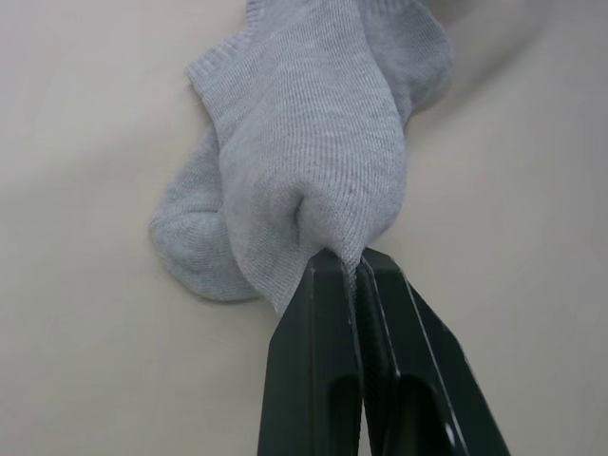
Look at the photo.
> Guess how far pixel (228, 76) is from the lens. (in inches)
6 inches
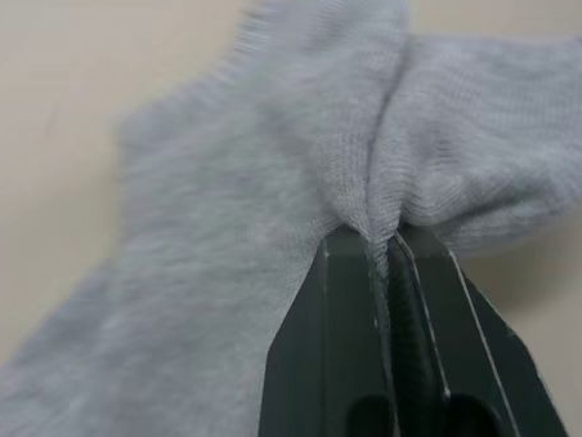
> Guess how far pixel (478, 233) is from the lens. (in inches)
4 inches
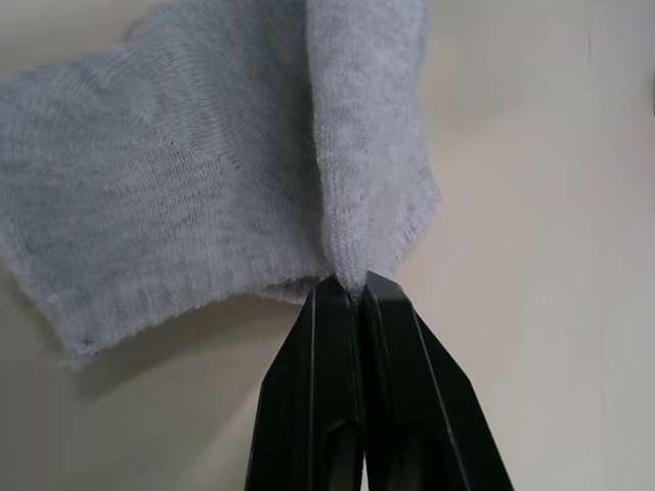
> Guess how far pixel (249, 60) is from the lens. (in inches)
5 inches
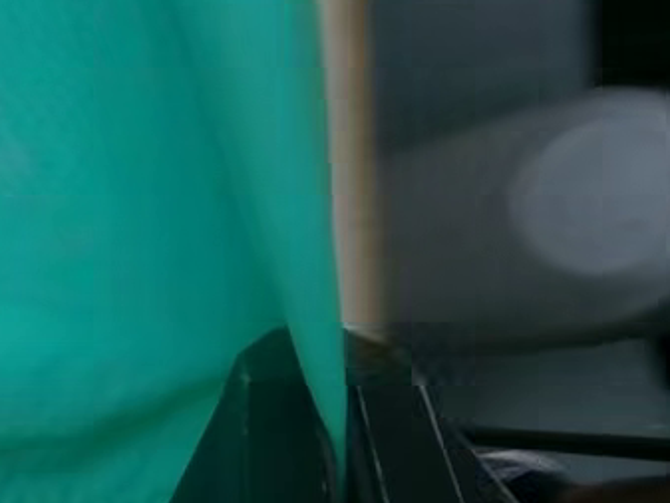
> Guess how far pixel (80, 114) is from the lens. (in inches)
4 inches
